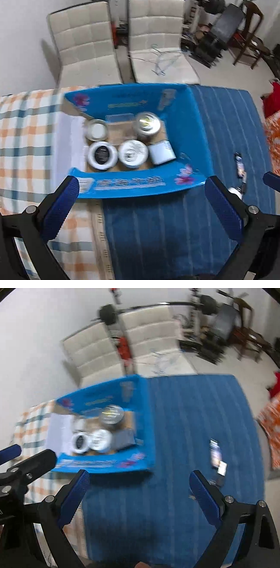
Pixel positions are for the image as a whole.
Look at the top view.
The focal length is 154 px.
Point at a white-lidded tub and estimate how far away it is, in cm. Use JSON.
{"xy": [133, 154], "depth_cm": 37.4}
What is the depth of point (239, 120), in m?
0.48
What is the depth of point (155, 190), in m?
0.28
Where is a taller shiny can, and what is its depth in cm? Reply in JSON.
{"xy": [147, 122], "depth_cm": 38.6}
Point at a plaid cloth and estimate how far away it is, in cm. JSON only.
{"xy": [21, 134], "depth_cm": 41.0}
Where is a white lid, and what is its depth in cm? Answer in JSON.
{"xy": [97, 130], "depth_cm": 40.4}
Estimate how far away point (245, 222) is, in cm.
5.6
